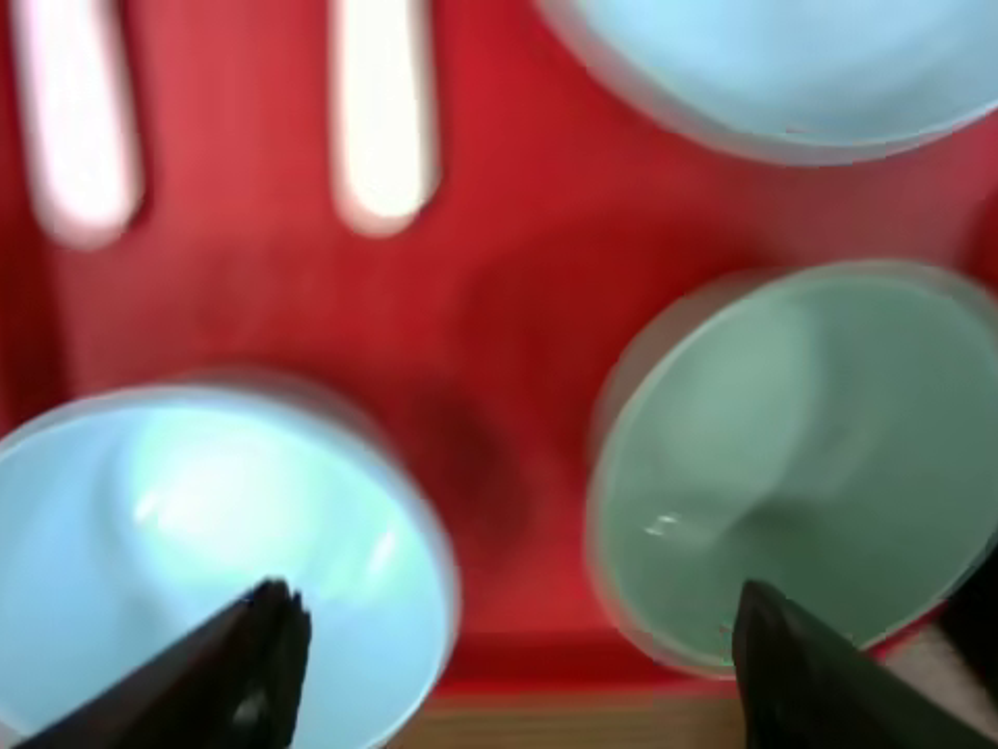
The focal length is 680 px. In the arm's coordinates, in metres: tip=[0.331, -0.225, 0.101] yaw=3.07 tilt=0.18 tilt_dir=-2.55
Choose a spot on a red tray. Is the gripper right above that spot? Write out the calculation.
Red tray: pixel (466, 321)
Going straight down, the gripper lands at: (465, 367)
Gap right in the image ≈ 0.001 m
Gap up in the image ≈ 0.014 m
Image right, in the arm's axes = (cos(yaw), sin(yaw)) = (cos(3.07), sin(3.07)) = (-0.997, 0.072)
Image up, in the arm's axes = (-sin(yaw), cos(yaw)) = (-0.072, -0.997)
Move = gap right * image right + gap up * image up = 0.001 * (-0.997, 0.072) + 0.014 * (-0.072, -0.997) = (-0.002, -0.014) m
New position = tip + move = (0.331, -0.225) + (-0.002, -0.014) = (0.329, -0.239) m
Distance to move = sqrt((-0.002)^2 + (-0.014)^2) = 0.014 m
Lined up (within 0.02 m)? 0.014 < 0.02, so yes
